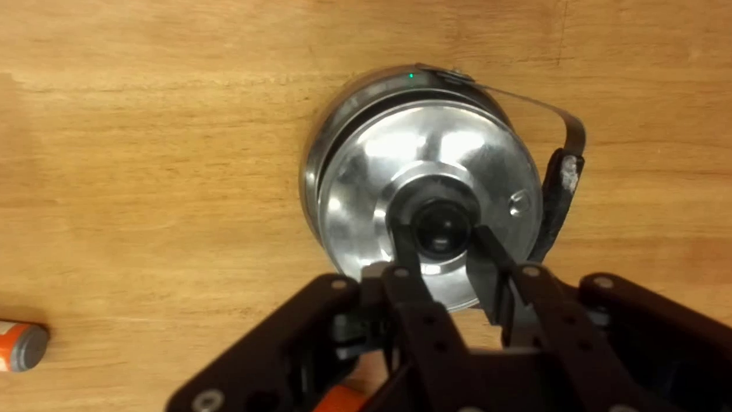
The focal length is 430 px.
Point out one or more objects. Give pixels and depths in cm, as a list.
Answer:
- silver lid (430, 150): 17.0 cm
- knob (442, 229): 16.5 cm

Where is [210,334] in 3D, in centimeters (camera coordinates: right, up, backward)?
(-10.8, -9.0, -30.0)

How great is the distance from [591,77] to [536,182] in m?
0.123

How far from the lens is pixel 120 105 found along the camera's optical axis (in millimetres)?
243

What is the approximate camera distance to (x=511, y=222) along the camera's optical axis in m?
0.179

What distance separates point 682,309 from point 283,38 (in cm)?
21.6

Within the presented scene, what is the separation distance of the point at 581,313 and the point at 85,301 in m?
0.302

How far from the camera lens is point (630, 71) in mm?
258

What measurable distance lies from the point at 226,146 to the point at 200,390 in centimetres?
19.4

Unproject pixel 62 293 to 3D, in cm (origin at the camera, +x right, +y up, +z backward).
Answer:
(-19.8, -5.7, -28.1)

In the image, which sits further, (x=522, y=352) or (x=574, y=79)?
(x=574, y=79)

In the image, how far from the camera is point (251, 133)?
25.4cm

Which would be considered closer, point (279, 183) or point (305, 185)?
point (305, 185)

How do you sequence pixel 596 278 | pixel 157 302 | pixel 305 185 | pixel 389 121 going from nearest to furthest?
pixel 596 278, pixel 389 121, pixel 305 185, pixel 157 302

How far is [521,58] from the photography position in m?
0.250

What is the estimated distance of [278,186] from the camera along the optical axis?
0.874ft

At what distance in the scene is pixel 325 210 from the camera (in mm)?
180

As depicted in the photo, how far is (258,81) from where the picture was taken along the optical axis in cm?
24.4
